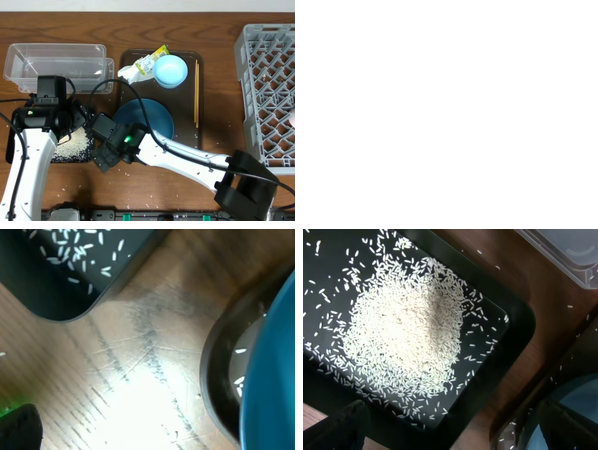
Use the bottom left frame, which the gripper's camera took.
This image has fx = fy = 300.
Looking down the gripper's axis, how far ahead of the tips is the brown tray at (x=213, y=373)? Around 62mm
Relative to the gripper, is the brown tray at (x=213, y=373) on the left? Nope
